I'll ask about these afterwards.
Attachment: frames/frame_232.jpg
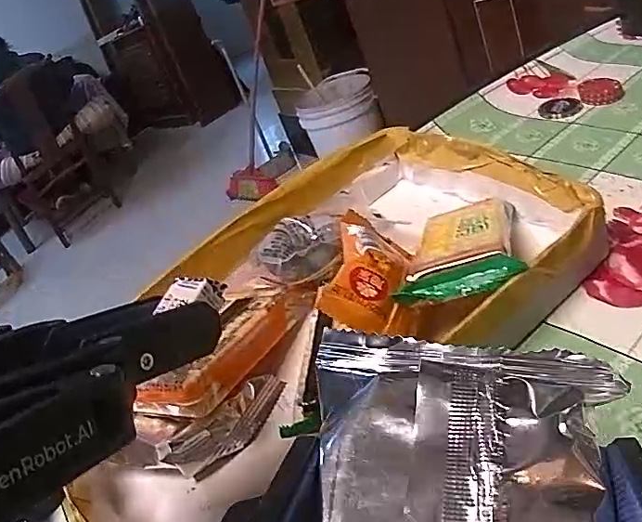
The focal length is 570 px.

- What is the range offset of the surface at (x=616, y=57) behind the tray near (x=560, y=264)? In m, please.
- 0.24 m
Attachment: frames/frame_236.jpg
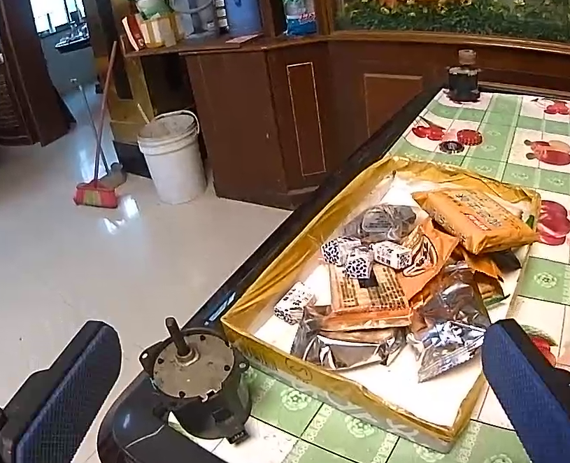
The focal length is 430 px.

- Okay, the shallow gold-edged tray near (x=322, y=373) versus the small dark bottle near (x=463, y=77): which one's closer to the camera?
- the shallow gold-edged tray
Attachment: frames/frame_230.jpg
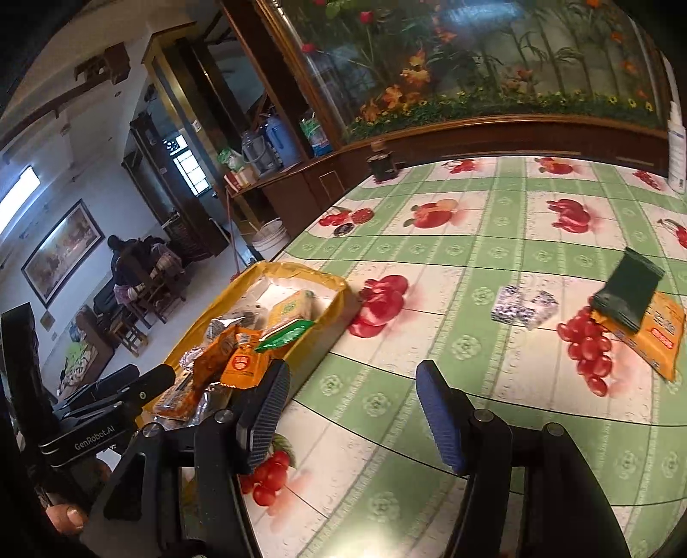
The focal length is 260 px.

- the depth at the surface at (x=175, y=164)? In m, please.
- 2.77 m
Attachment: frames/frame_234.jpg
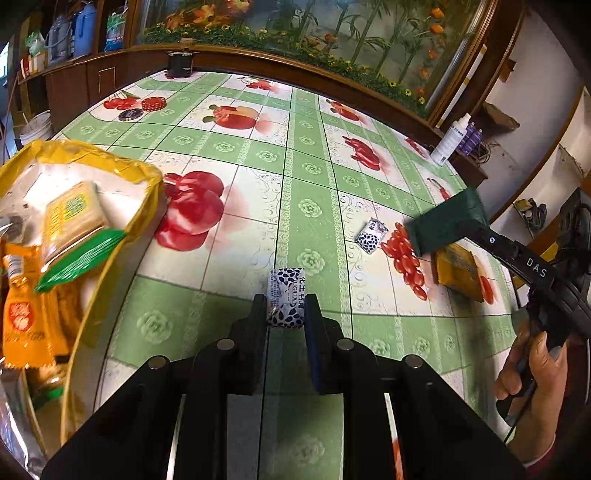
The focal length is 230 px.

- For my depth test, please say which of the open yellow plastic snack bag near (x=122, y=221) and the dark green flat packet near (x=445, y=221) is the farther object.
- the dark green flat packet
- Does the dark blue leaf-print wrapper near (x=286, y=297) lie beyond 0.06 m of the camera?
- yes
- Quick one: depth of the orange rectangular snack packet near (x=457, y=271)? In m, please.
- 0.20 m
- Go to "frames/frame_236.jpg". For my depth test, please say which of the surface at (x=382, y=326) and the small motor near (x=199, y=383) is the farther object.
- the surface at (x=382, y=326)
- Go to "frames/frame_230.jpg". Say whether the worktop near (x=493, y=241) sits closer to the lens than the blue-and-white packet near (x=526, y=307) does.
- no
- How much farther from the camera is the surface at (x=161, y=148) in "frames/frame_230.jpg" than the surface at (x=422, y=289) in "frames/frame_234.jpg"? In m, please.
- 2.33 m
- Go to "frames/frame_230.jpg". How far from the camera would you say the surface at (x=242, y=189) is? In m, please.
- 1.80 m
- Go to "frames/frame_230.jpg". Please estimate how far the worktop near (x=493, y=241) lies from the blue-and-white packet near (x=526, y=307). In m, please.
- 0.12 m
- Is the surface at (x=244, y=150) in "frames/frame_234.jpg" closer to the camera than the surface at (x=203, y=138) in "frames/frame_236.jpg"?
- yes
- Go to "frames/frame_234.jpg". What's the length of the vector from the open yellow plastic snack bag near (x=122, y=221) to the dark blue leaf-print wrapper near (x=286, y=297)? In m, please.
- 0.13 m
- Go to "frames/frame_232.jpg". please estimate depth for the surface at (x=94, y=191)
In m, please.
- 3.36 m
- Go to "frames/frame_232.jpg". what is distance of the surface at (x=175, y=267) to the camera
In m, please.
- 0.36 m
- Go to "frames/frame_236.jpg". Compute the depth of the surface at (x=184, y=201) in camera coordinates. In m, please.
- 2.11 m
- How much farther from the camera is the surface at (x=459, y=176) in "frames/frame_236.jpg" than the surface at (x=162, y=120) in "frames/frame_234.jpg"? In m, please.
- 0.22 m
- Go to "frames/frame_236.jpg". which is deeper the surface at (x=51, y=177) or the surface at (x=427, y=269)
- the surface at (x=51, y=177)
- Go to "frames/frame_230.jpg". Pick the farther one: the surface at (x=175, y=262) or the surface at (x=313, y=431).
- the surface at (x=175, y=262)
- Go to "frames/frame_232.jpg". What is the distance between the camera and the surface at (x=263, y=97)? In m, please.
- 2.72 m
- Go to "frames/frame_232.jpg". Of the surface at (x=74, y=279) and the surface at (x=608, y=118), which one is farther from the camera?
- the surface at (x=74, y=279)
